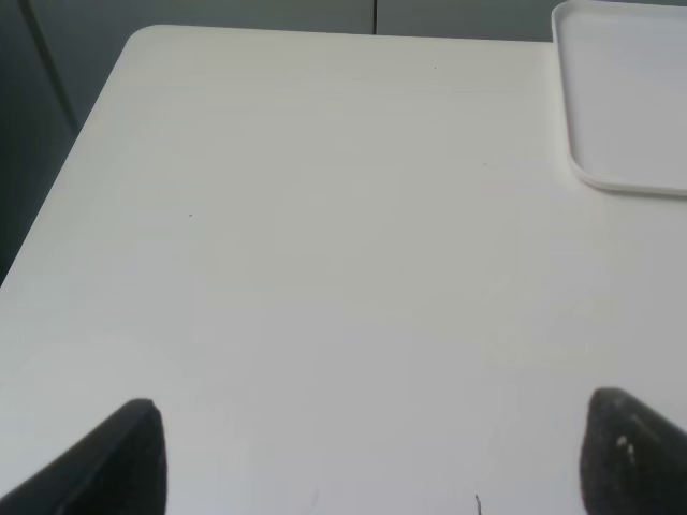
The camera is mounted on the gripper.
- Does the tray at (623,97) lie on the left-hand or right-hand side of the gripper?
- Should be right.
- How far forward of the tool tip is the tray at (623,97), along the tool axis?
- 38.3 cm in the pointing direction.
